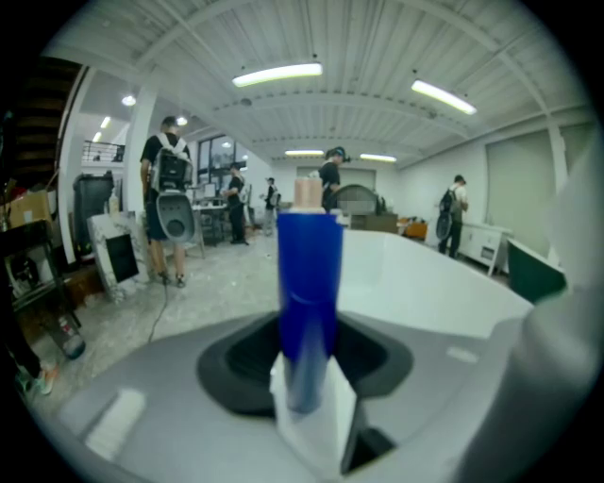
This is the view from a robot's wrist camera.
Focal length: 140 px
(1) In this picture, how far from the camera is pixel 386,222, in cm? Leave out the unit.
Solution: 169.1
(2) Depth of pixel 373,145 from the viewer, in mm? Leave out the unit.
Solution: 3505
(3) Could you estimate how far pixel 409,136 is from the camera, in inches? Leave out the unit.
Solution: 108.1
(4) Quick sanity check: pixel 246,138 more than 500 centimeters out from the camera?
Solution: No
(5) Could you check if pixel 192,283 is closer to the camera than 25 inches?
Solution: No
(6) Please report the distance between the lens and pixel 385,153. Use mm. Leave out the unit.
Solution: 3724
